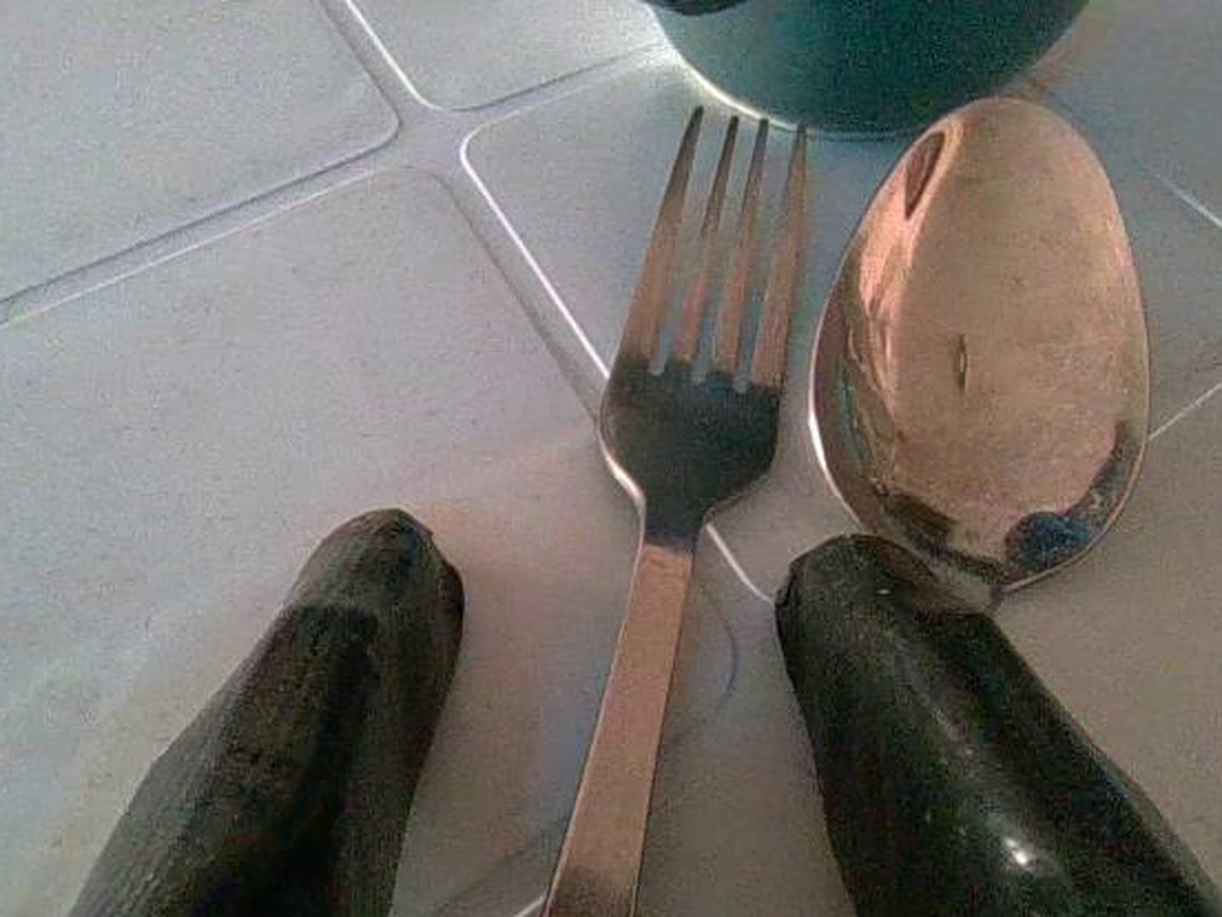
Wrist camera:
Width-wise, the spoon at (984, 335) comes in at 0.040 m.
